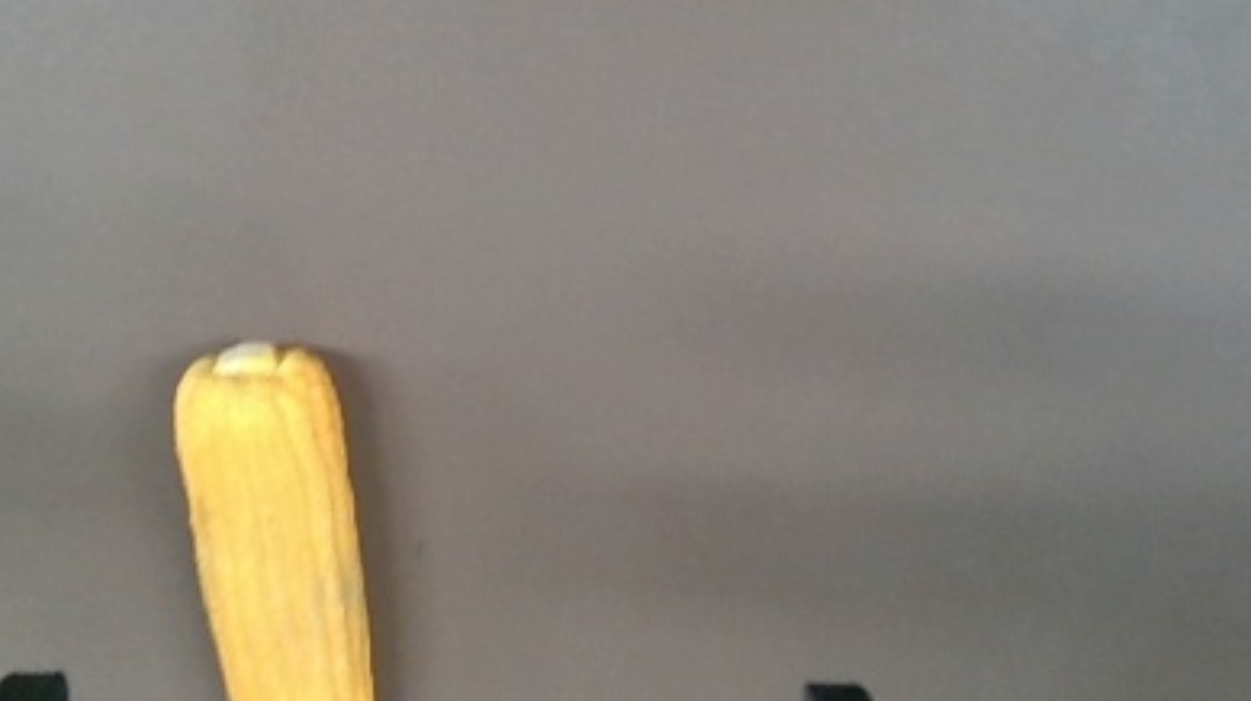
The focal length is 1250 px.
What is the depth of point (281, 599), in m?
0.379
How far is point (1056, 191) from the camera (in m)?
0.404
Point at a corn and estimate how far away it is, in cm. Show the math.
Pixel: (252, 413)
Endpoints: (204, 594), (363, 571)
Size in pixels = √((363 - 204)² + (594 - 571)²) = 161 px
Real size ≈ 4.9 cm
Depth = focal length · real size / size in pixels = 1250 · 4.9 / 161 = 38.0 cm
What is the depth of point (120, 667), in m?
0.431
